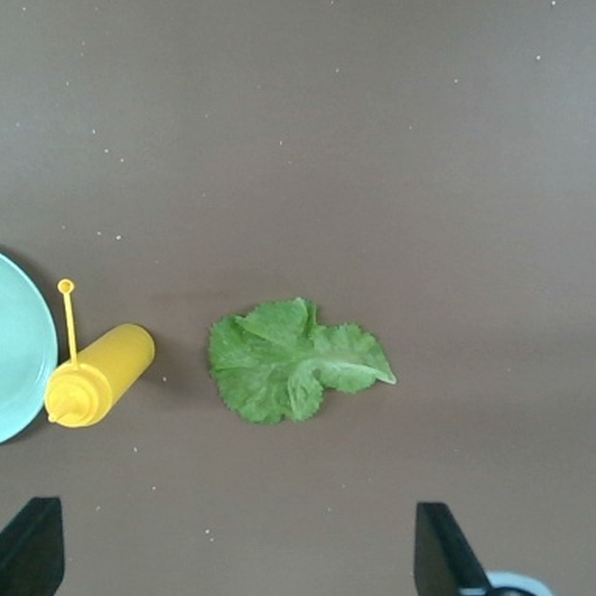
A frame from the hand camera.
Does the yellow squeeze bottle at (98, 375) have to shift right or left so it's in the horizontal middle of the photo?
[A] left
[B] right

[B]

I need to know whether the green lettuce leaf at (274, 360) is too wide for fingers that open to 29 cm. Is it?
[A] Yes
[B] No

[B]

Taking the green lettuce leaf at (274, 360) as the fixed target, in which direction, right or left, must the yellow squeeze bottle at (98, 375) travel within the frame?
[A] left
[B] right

[B]

